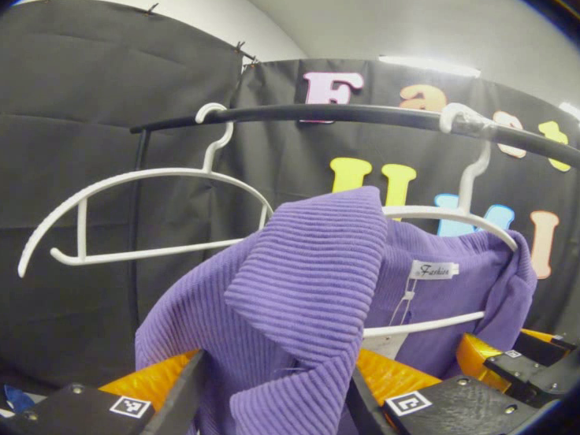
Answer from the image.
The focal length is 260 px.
Operator: How much more distant from the viewpoint is point <259, 101> than point <78, 75>?
Robot: Approximately 62.5 cm.
Operator: How distant is point <130, 67> from point <325, 339>?
Robot: Approximately 115.7 cm.
Operator: Tell me the distance from the viewpoint to point <412, 242>.
Robot: Approximately 18.0 cm.
